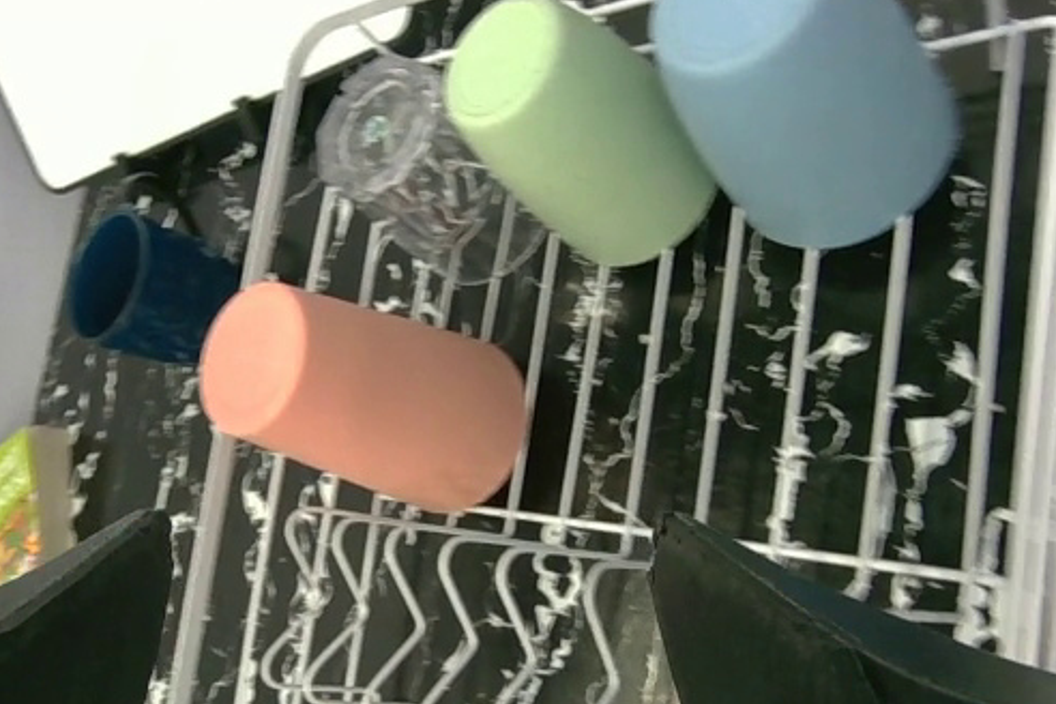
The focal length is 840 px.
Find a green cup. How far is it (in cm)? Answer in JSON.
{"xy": [565, 110], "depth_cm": 29.2}
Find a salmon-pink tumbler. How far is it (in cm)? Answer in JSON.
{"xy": [402, 406], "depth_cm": 33.2}
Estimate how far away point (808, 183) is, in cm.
27.7
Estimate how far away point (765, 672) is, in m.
0.099
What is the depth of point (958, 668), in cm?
7.9
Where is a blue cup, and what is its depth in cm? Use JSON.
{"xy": [814, 104], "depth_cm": 24.7}
